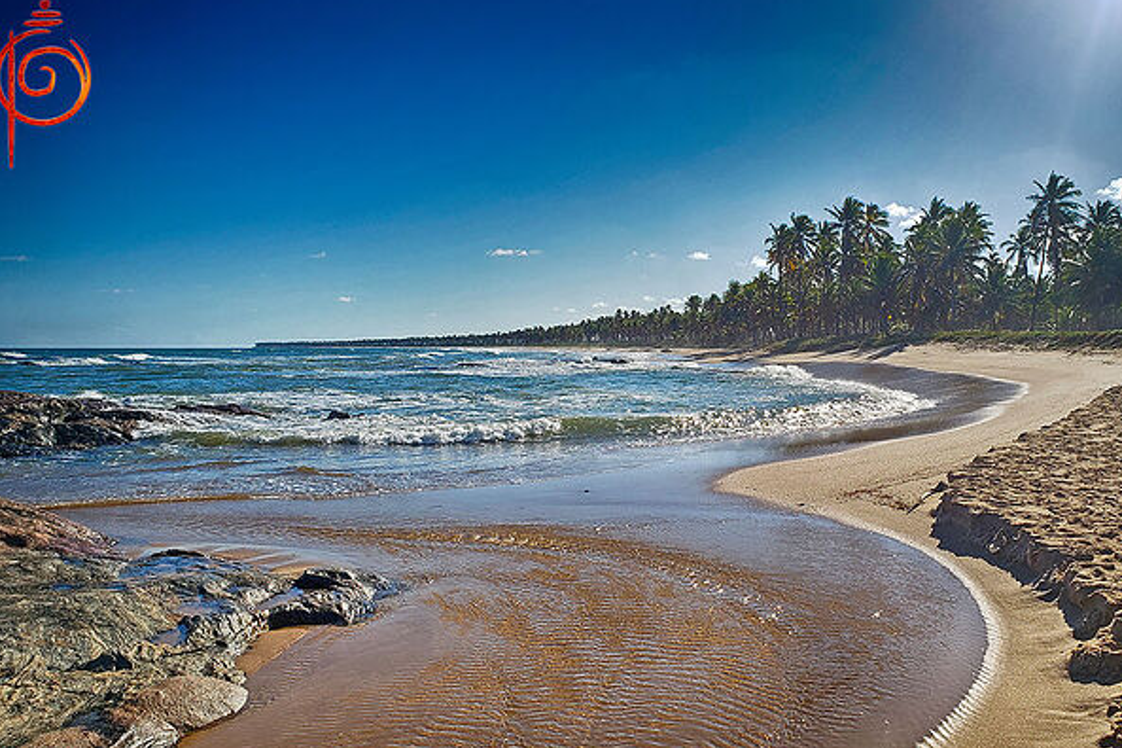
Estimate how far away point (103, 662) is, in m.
4.20
